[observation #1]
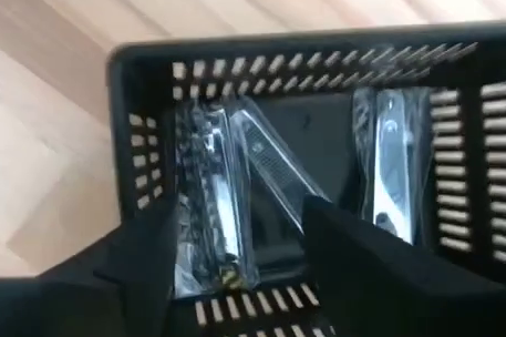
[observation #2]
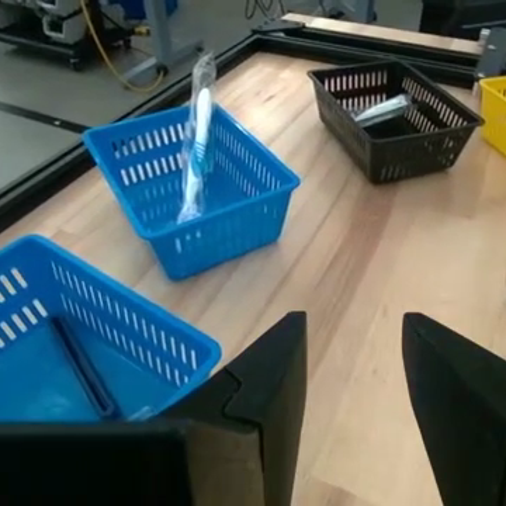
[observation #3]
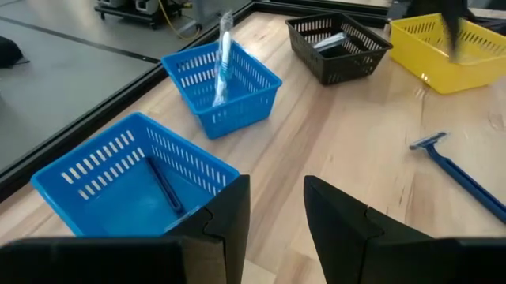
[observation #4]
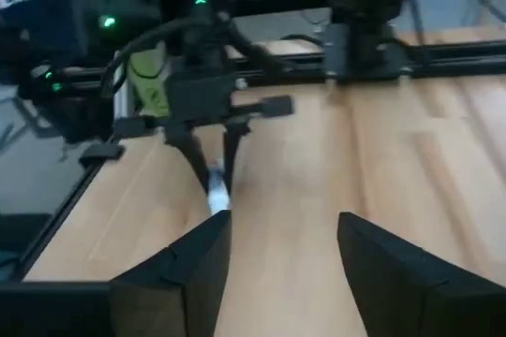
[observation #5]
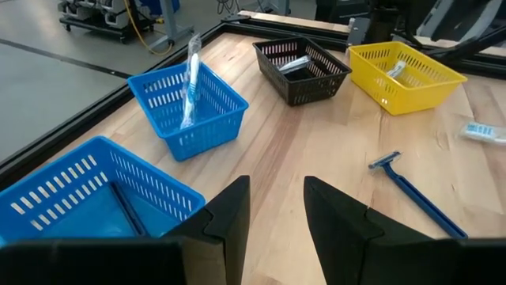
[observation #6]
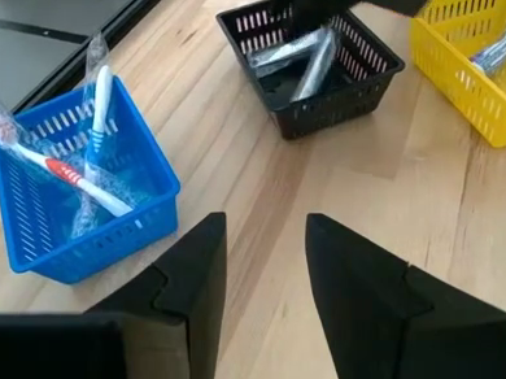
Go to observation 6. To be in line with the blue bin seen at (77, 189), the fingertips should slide 12.7 centimetres left.
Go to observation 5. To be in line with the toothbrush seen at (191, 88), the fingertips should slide 10.2 centimetres left.
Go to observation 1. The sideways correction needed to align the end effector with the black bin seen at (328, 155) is 4.3 centimetres right.
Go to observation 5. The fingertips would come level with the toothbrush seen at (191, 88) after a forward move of 27.1 centimetres.
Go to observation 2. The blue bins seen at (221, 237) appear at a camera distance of 30.8 centimetres.
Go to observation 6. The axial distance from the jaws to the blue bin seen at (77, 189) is 19.5 centimetres.
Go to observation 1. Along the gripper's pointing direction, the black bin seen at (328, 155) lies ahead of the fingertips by 6.0 centimetres.
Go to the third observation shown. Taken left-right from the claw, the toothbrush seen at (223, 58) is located 5.5 centimetres left.
